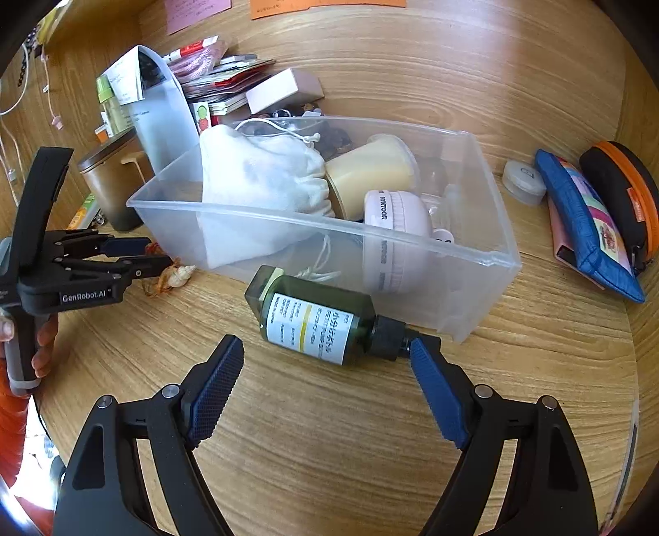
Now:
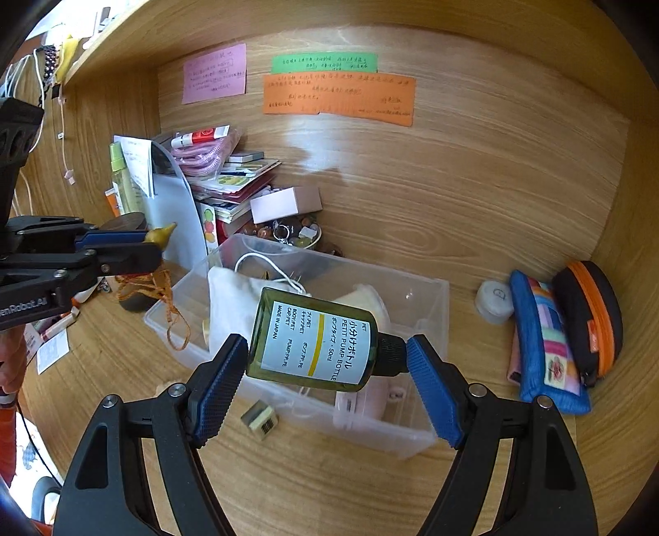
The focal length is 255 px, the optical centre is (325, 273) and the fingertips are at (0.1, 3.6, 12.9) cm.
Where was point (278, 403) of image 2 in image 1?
[289, 266]
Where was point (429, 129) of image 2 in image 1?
[427, 9]
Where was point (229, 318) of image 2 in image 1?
[225, 171]
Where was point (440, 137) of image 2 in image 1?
[440, 15]
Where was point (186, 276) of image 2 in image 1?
[179, 158]
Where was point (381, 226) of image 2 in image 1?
[390, 106]
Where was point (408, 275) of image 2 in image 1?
[430, 127]
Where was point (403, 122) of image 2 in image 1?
[398, 4]
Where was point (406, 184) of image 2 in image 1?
[411, 61]
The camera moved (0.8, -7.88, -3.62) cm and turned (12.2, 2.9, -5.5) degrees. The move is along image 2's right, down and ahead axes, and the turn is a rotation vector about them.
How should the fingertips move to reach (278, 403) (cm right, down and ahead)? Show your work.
Match in image 1: (289, 266)
Lens distortion: too large to triangulate
Depth ≈ 16.7 cm
Right of the camera ≈ -3.4 cm
Down from the camera ≈ 9.5 cm
Offset = (right, down, depth) - fingertips = (-3.4, 9.5, 16.7) - (0.1, 3.6, 12.9) = (-3.5, 5.9, 3.8) cm
Between the fingers? no
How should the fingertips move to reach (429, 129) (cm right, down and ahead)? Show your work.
Match in image 1: (427, 9)
Lens distortion: too large to triangulate
Depth ≈ 24.8 cm
Right of the camera ≈ 12.3 cm
Down from the camera ≈ -17.1 cm
Offset = (right, down, depth) - fingertips = (12.3, -17.1, 24.8) - (0.1, 3.6, 12.9) = (12.2, -20.7, 11.9) cm
Between the fingers? no
